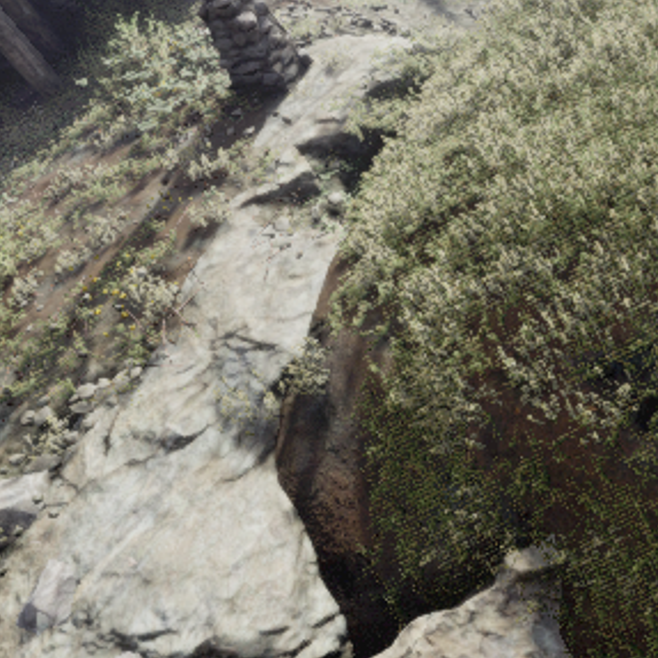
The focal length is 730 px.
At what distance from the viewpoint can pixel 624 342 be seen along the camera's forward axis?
4.20 metres

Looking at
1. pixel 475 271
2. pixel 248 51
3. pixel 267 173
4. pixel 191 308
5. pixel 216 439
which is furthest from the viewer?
pixel 248 51

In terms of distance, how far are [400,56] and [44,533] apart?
19.4 feet

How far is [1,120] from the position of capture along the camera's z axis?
41.4 feet

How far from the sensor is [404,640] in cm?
450

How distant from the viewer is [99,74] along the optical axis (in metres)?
11.4

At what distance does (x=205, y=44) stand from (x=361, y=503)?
26.2 feet

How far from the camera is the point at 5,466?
647cm

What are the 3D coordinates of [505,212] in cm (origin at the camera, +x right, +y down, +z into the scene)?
(128, -85, 508)

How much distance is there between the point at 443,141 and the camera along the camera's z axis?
5.99m

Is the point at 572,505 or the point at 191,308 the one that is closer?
the point at 572,505

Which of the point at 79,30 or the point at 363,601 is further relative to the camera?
the point at 79,30

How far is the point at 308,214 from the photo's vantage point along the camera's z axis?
24.8 ft

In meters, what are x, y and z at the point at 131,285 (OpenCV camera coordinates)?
(-1.72, -0.47, 7.15)

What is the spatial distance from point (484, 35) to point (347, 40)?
9.13 ft

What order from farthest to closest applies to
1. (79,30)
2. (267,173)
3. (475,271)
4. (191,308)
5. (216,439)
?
(79,30), (267,173), (191,308), (216,439), (475,271)

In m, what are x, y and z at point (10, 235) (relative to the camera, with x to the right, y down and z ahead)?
(-3.58, -1.19, 9.23)

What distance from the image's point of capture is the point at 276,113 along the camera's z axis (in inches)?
341

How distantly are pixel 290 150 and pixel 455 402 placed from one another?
417cm

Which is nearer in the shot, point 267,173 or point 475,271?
point 475,271

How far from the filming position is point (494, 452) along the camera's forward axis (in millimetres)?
4660

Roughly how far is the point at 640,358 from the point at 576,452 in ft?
2.19

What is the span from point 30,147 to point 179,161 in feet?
11.9
